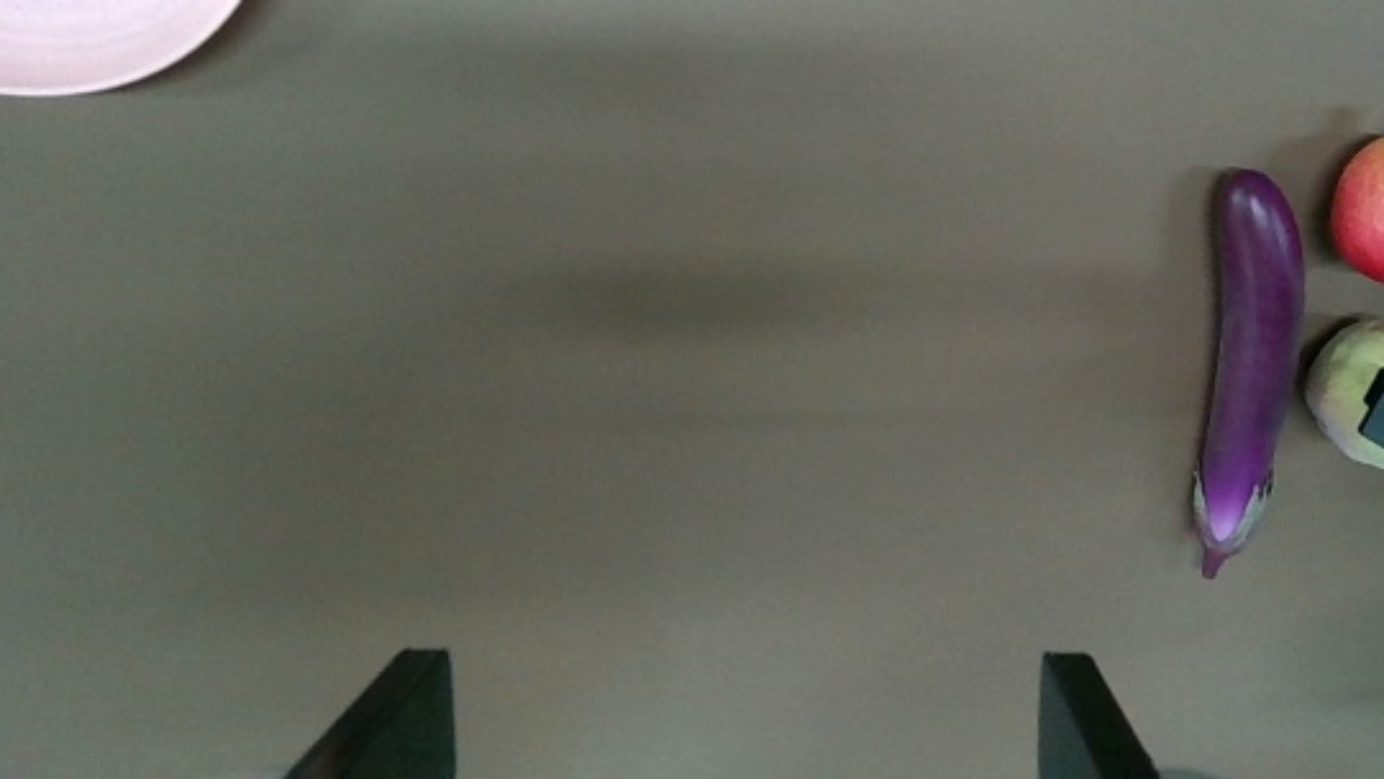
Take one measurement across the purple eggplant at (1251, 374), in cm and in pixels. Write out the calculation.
True size: about 3.8 cm
Edge pixels: (1215, 372), (1291, 378)
Apparent size = sqrt((1291 - 1215)^2 + (378 - 372)^2) = 76 px
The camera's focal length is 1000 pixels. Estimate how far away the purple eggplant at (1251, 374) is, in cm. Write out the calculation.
Distance from the camera = focal length * true size / apparent size = 1000 * 3.8 / 76 = 50.0 cm
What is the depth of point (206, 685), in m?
0.509
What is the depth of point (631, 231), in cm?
46.2
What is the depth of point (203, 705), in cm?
51.3
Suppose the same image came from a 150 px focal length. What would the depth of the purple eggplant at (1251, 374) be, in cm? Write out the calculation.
Distance from the camera = focal length * true size / apparent size = 150 * 3.8 / 76 = 7.5 cm
